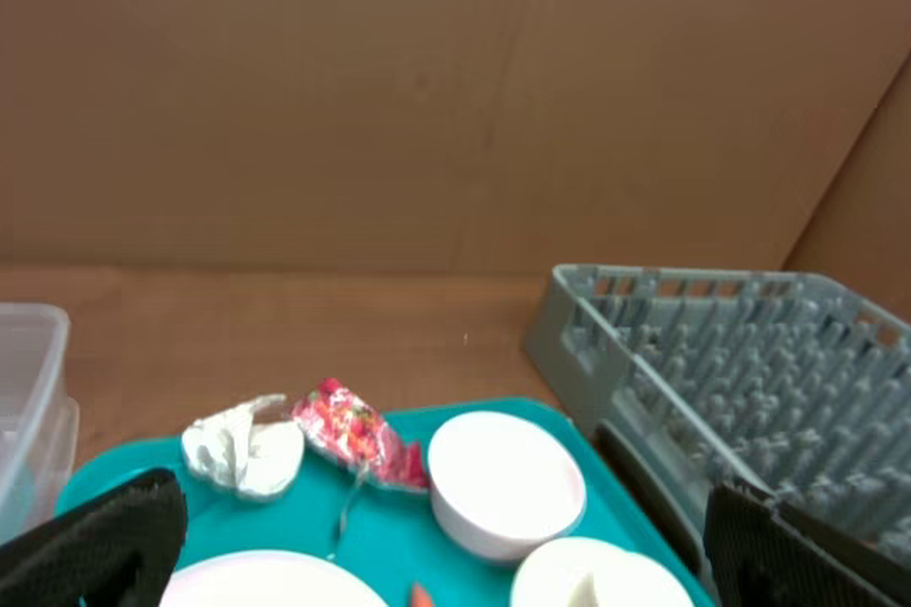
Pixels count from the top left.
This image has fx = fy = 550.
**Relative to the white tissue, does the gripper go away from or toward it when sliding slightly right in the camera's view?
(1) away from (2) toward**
(1)

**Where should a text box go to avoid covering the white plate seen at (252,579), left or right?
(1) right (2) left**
(1)

